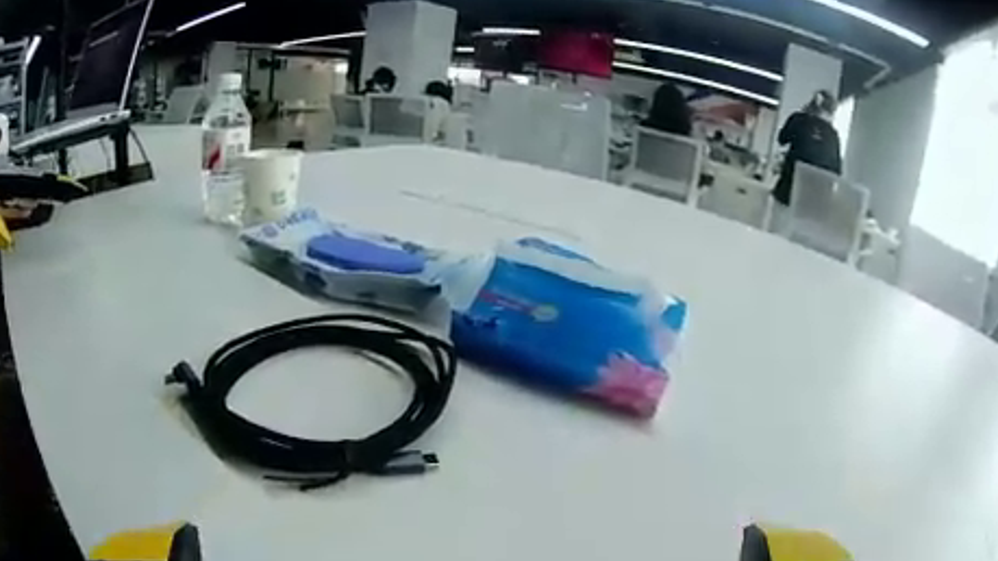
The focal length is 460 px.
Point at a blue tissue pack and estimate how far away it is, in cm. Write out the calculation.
Position in the image: (572, 325)
Edge pixels: (541, 384), (583, 258)
Span in pixels = √((583 − 541)² + (384 − 258)²) = 133 px
Real span ≈ 8.3 cm
Depth = focal length × real span ÷ span in pixels = 460 × 8.3 ÷ 133 = 28.7 cm
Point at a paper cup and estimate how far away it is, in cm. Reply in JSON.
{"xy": [272, 168], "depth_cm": 43.1}
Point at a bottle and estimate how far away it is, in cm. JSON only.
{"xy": [229, 118], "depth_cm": 43.9}
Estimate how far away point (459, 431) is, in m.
0.228
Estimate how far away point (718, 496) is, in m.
0.196
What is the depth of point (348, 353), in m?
0.278
